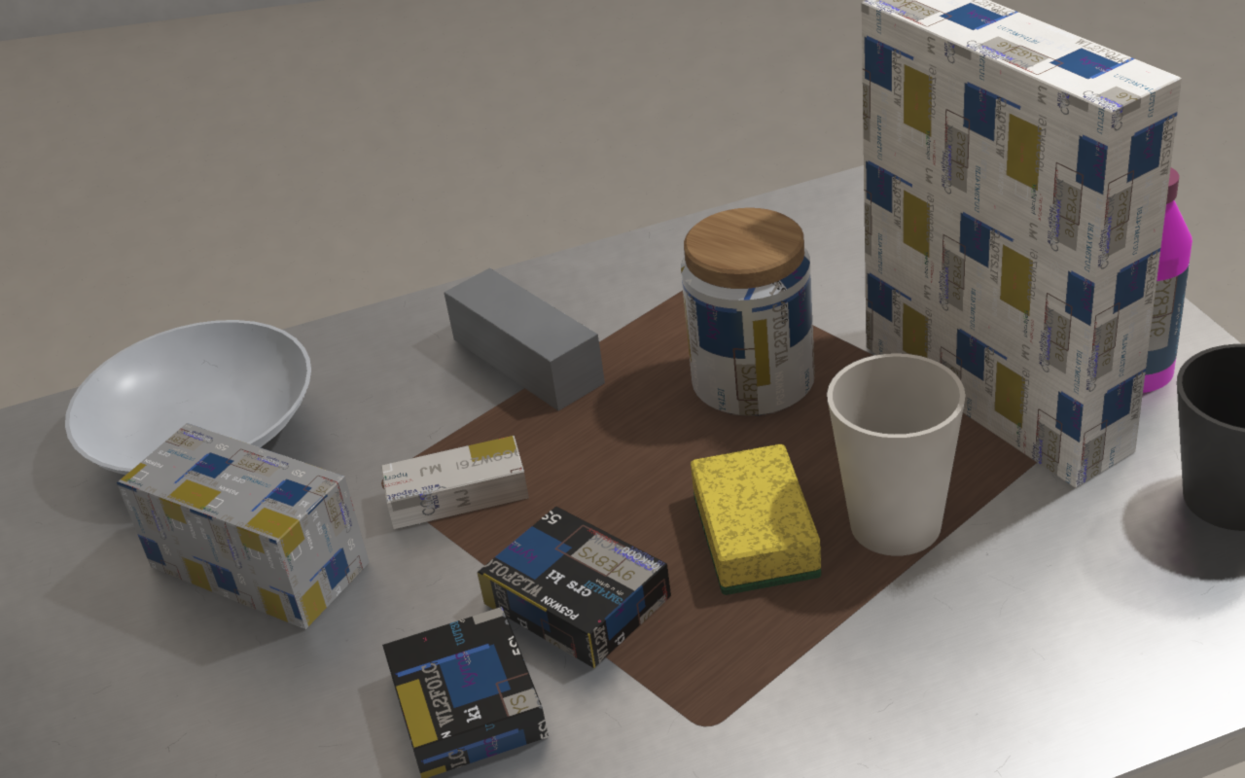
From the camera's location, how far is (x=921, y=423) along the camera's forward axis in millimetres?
955

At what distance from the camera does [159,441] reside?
3.661ft

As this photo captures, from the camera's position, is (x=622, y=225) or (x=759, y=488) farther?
(x=622, y=225)

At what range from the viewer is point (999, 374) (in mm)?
998

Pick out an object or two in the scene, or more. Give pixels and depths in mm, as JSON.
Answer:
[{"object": "sponge", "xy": [755, 519], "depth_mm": 944}, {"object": "bowl", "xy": [191, 387], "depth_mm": 1161}]

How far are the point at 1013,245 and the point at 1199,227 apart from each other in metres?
1.770

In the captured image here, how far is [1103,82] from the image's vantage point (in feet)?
2.772

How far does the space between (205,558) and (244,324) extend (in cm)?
25.2

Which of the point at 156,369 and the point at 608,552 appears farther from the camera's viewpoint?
the point at 156,369

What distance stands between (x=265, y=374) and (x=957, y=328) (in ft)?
1.653

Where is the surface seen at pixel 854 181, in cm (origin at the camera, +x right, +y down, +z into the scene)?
(19.5, -17.4, 130.4)

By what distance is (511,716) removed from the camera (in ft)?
2.784

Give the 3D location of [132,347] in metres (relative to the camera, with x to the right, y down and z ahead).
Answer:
(-0.364, -0.031, 1.156)

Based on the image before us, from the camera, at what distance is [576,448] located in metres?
1.065

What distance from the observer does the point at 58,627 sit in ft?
3.216

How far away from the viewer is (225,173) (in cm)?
304.8

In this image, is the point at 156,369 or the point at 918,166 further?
the point at 156,369

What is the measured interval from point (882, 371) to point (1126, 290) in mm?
149
